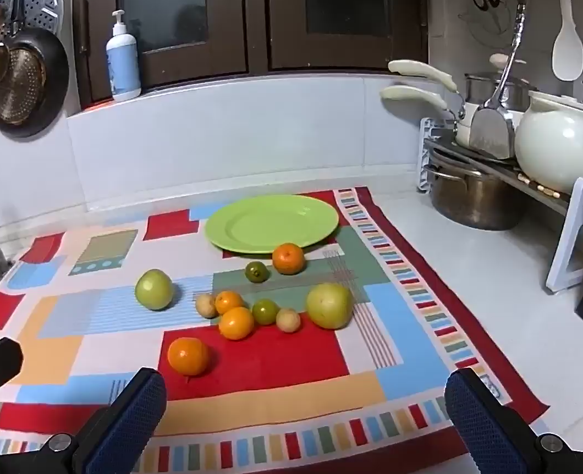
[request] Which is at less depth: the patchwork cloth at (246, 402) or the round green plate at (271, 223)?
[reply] the patchwork cloth
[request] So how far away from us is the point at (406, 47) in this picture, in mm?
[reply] 646 mm
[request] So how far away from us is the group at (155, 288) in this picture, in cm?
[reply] 37.6 cm
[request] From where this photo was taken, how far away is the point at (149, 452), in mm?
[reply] 222 mm
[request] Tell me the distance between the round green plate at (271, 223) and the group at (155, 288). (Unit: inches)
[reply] 10.2 in
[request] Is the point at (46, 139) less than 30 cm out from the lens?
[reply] no
